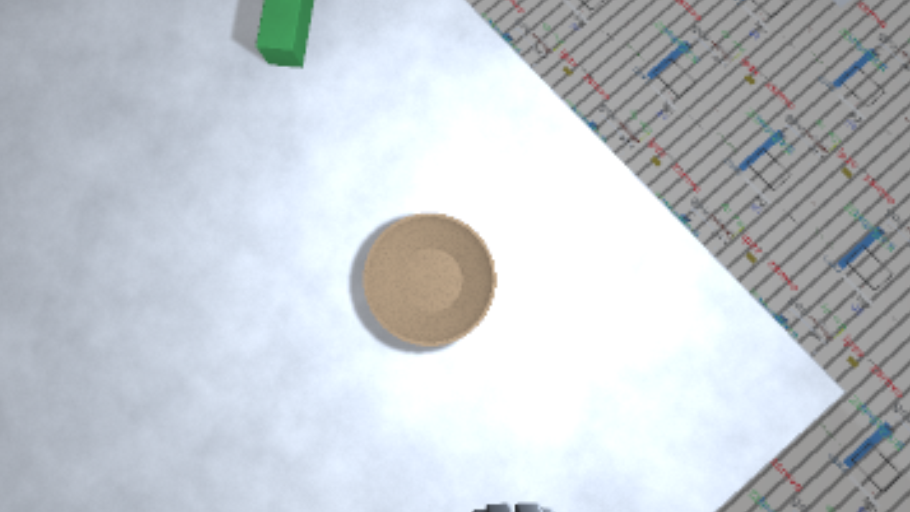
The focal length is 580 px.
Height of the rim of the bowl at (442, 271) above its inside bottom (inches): 1
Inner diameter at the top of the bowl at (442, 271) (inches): 4
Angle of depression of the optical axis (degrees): 84
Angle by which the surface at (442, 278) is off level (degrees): 0
